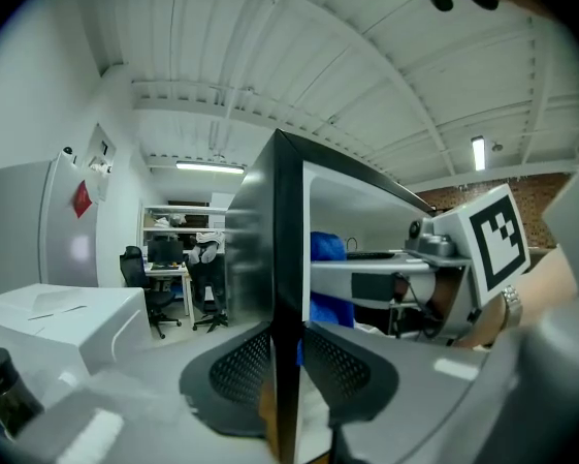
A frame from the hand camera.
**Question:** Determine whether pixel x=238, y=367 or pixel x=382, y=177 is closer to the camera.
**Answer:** pixel x=238, y=367

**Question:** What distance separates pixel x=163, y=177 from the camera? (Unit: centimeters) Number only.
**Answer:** 301.6

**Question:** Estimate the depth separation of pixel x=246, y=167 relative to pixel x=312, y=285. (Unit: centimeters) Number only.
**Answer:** 330.9

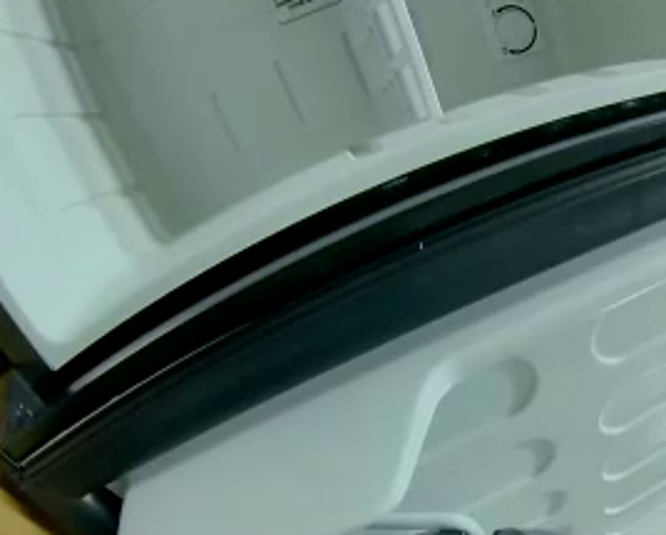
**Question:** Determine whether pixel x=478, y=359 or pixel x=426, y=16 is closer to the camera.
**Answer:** pixel x=478, y=359

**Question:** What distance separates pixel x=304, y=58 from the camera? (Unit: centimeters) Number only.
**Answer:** 33.0

